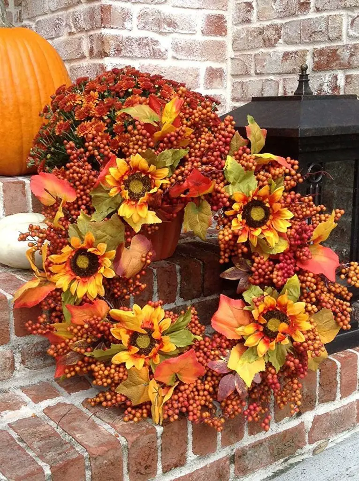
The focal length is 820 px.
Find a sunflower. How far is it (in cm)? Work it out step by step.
Position in the image: (135, 187)
Edge pixels: (134, 155), (137, 230)
Size in pixels = sqrt((137 - 134)^2 + (230 - 155)^2) = 75 px
Actual size: about 14.8 cm
Depth = focal length * actual size / size in pixels = 820 * 14.8 / 75 = 161.8 cm
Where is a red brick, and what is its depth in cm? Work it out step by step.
Position in the image: (126, 46)
Edge pixels: (89, 43), (166, 50)
Size in pixels = sqrt((166 - 89)^2 + (50 - 43)^2) = 77 px
Actual size: about 22.0 cm
Depth = focal length * actual size / size in pixels = 820 * 22.0 / 77 = 234.3 cm
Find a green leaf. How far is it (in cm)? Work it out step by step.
Position in the image: (197, 218)
Edge pixels: (197, 235), (201, 200)
Size in pixels = sqrt((201 - 197)^2 + (235 - 200)^2) = 35 px
Actual size: about 7.3 cm
Depth = focal length * actual size / size in pixels = 820 * 7.3 / 35 = 171.0 cm
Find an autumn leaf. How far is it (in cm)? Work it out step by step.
Position in the image: (179, 368)
Edge pixels: (155, 375), (201, 364)
Size in pixels = sqrt((201 - 155)^2 + (375 - 364)^2) = 47 px
Actual size: about 8.9 cm
Depth = focal length * actual size / size in pixels = 820 * 8.9 / 47 = 155.3 cm
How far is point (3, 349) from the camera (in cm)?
171.8
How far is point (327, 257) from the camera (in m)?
1.668
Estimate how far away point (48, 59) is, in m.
2.250
